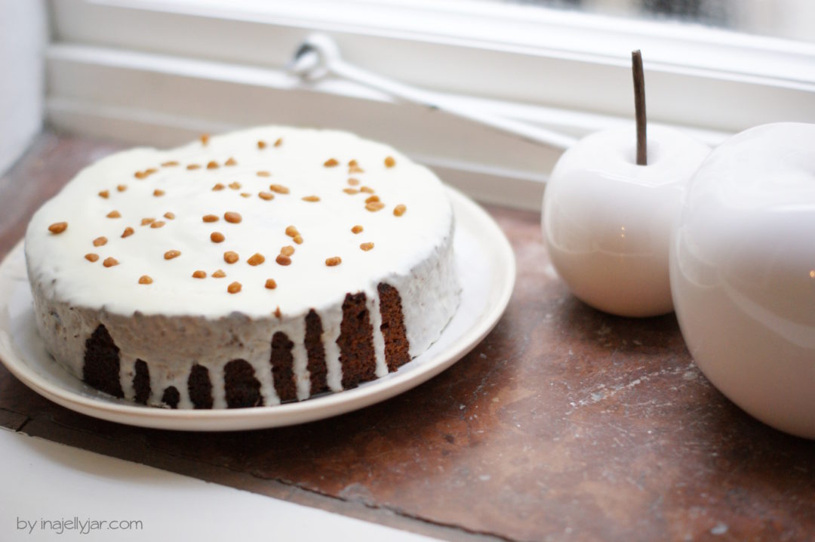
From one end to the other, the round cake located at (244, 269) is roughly 24.8 cm.
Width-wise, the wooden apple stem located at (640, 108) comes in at 0.6 cm.
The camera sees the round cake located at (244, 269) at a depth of 74.3 cm.
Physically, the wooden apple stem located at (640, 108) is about 6.9 cm in length.
